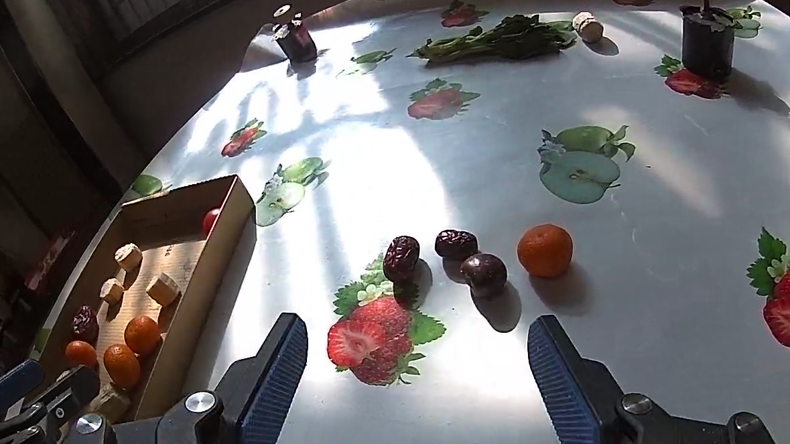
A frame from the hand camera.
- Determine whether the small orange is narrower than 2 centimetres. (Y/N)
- N
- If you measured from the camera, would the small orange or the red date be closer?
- The small orange
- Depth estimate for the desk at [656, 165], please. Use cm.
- Roughly 26.7 centimetres
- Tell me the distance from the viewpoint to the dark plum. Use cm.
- Roughly 22.8 centimetres
